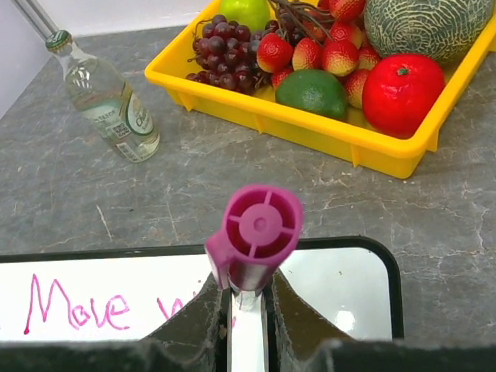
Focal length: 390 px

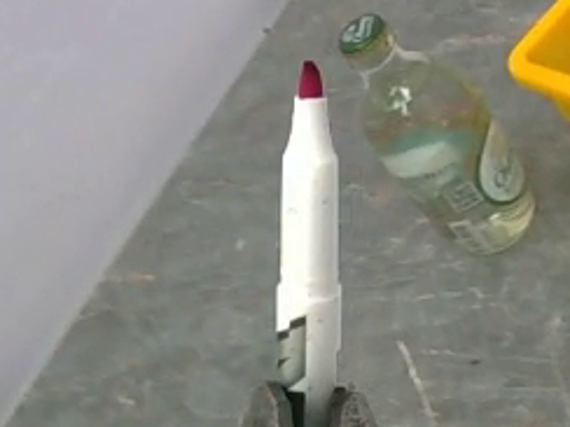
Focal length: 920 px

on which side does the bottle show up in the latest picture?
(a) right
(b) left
a
